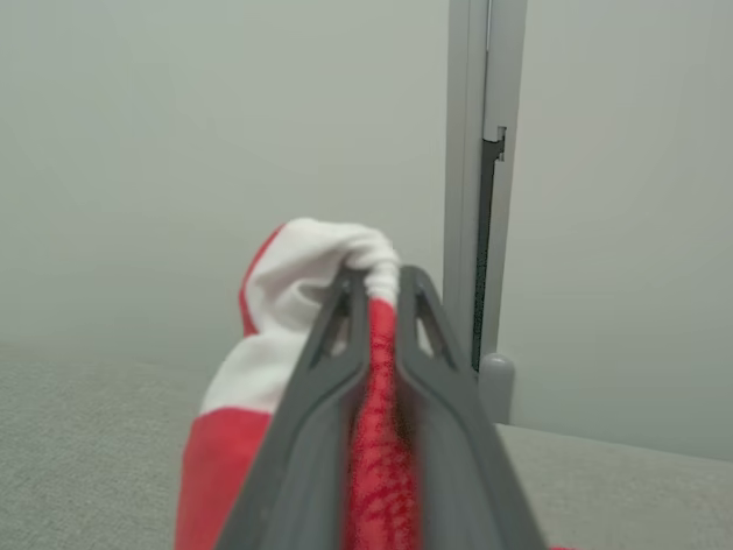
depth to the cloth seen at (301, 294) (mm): 103
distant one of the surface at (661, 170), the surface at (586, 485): surface at (661, 170)
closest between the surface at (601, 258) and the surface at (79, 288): surface at (601, 258)
